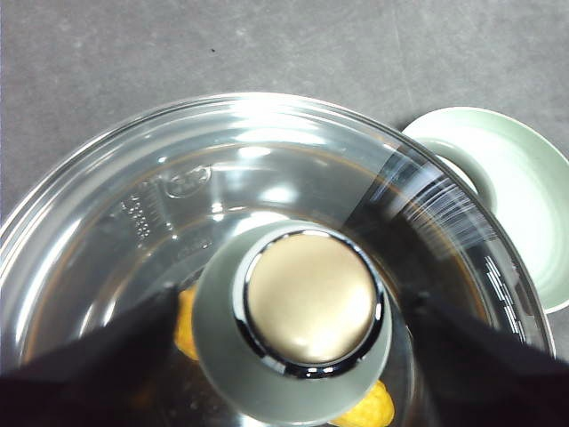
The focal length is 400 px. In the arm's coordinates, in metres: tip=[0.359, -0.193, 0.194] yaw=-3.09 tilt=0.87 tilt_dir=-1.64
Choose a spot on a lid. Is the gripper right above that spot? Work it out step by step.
Lid: pixel (131, 217)
Where the gripper would land: (291, 295)
Offset right in the image ~ -0.072 m
Offset up in the image ~ 0.057 m
Image right, in the arm's axes = (cos(yaw), sin(yaw)) = (cos(-3.09), sin(-3.09)) = (-0.999, -0.052)
Image up, in the arm's axes = (-sin(yaw), cos(yaw)) = (0.052, -0.999)
Move = offset right * image right + offset up * image up = -0.072 * (-0.999, -0.052) + 0.057 * (0.052, -0.999) = (0.075, -0.053) m
Goal = tip + move = (0.359, -0.193) + (0.075, -0.053) = (0.434, -0.246) m
Length of the move = sqrt(0.075**2 + (-0.053)**2) = 0.092 m
Lined up (within 0.02 m)? 0.092 >= 0.02, so no
